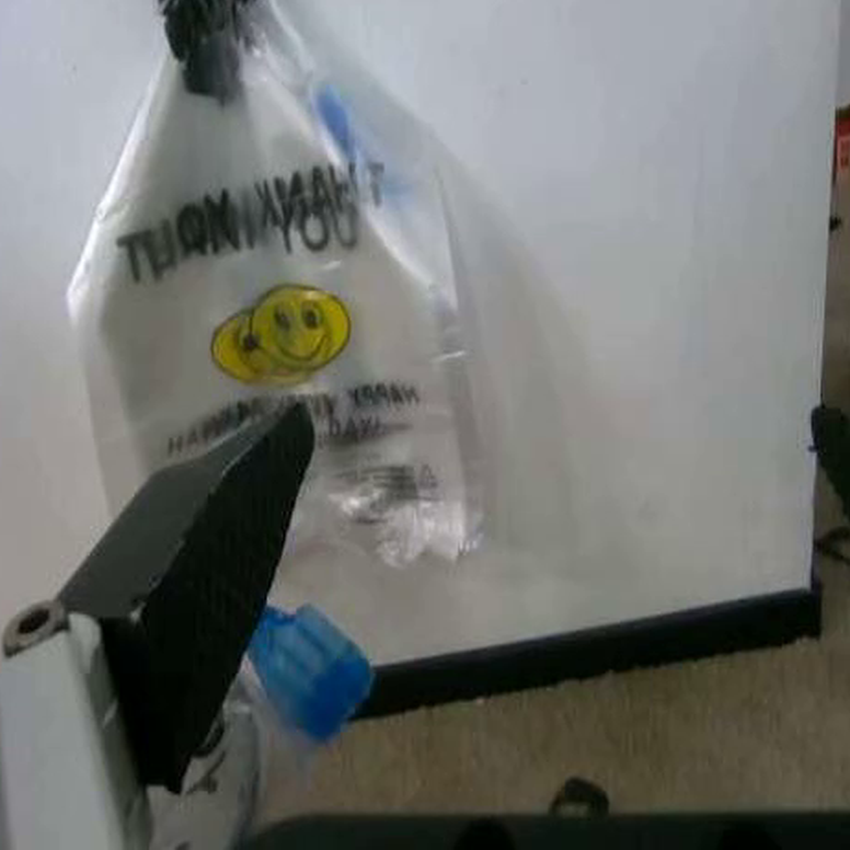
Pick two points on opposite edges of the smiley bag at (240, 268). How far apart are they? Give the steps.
Real size ≈ 29.0 cm
Endpoints: (72, 282), (450, 252)
Size in pixels = √((450 - 72)² + (282 - 252)²) = 379 px
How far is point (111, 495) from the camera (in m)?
0.509
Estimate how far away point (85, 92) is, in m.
0.495
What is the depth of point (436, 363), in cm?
49.5
